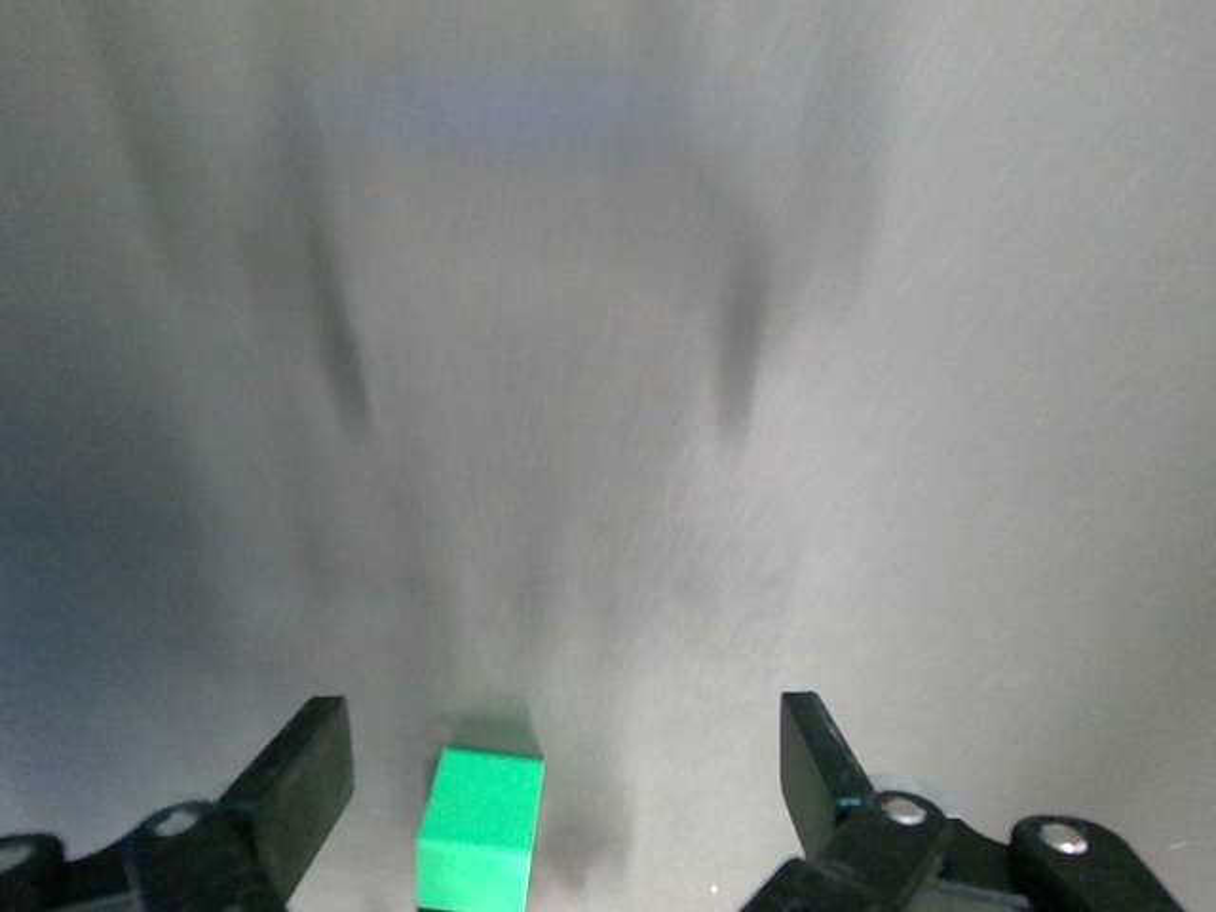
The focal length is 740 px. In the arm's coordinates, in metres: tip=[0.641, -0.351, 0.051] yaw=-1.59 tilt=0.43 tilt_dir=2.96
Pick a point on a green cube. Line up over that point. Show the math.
Green cube: pixel (483, 808)
Going straight down, the gripper lands at: (593, 574)
Error right in the picture ≈ -0.035 m
Error up in the picture ≈ -0.080 m
Picture right, in the arm's axes = (cos(yaw), sin(yaw)) = (cos(-1.59), sin(-1.59)) = (-0.019, -1.000)
Picture up, in the arm's axes = (-sin(yaw), cos(yaw)) = (1.000, -0.019)
Move = error right × picture right + error up × picture up = -0.035 × (-0.019, -1.000) + (-0.080) × (1.000, -0.019) = (-0.079, 0.037) m
Target = tip + move = (0.641, -0.351) + (-0.079, 0.037) = (0.562, -0.314) m
Distance to move = √((-0.079)² + 0.037²) = 0.087 m
Already lined up (within 0.02 m)? 0.087 ≥ 0.02, so no
